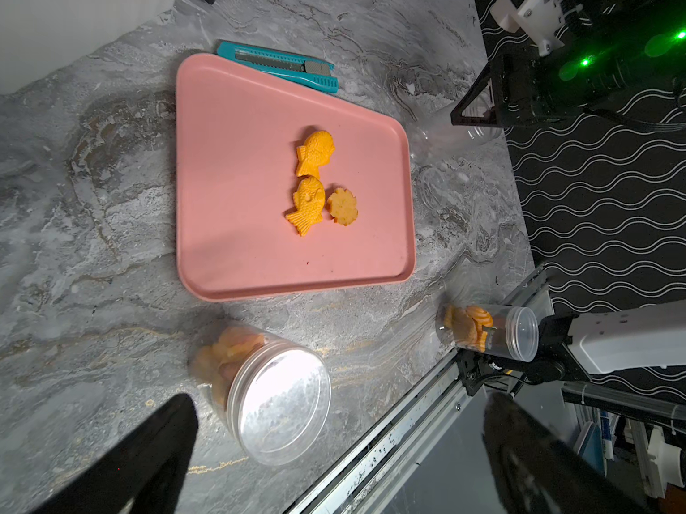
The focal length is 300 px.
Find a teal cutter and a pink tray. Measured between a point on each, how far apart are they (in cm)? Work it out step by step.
Teal cutter: at (297, 68), depth ≈ 34.7 cm
Pink tray: at (246, 115), depth ≈ 31.0 cm
Gap in the image plane ≈ 8.0 cm
Depth gap = 34.7 - 31.0 = 3.7 cm
Distance = √(gap in the image plane² + depth gap²) = √(8.0² + 3.7²) = 8.8 cm
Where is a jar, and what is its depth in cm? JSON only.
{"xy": [264, 381], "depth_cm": 17.0}
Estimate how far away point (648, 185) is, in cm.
54.7
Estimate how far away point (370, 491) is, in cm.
36.2
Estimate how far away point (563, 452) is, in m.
0.074
